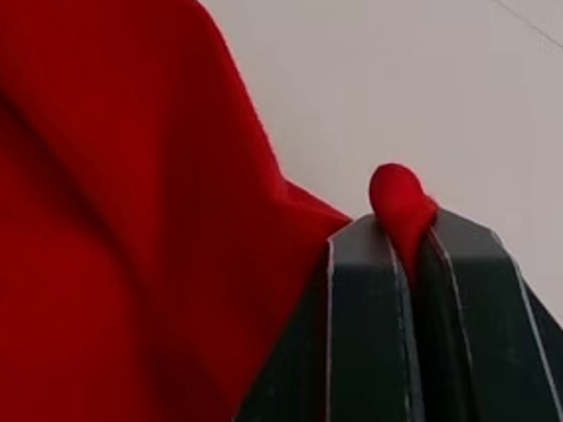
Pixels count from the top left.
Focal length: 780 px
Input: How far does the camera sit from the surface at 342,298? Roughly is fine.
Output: Roughly 7 cm
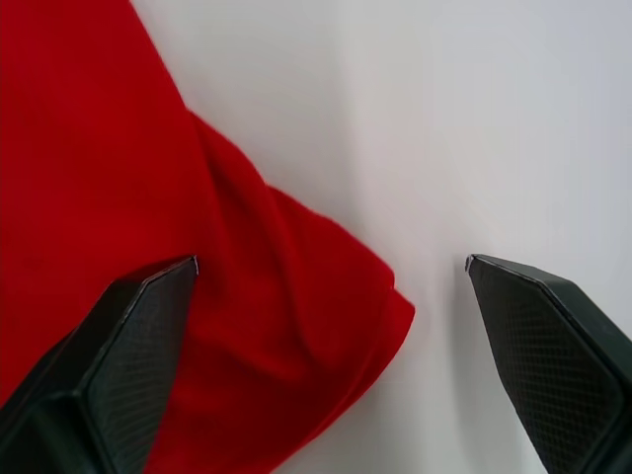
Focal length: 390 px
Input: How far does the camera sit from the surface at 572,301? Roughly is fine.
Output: Roughly 7 cm
